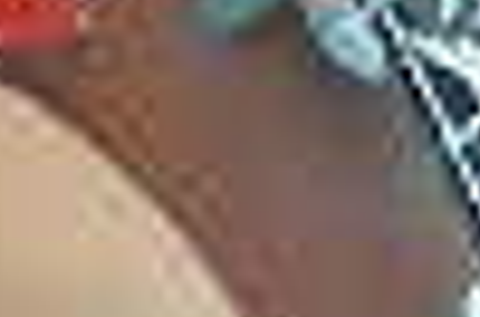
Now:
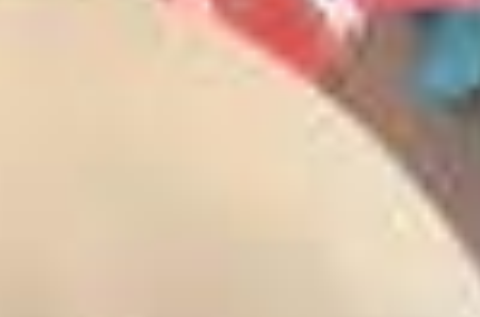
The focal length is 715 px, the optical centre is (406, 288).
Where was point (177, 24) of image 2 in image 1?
out of view
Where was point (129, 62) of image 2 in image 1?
out of view
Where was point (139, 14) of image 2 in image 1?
out of view
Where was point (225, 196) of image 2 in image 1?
out of view
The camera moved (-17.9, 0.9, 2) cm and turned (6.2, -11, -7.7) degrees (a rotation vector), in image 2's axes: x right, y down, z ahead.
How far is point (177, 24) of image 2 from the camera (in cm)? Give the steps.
Match in image 1: out of view, so can't triangulate
Depth by eye ≈ 59.8 cm
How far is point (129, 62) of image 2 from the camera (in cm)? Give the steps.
Match in image 1: out of view, so can't triangulate
Depth by eye ≈ 53.8 cm
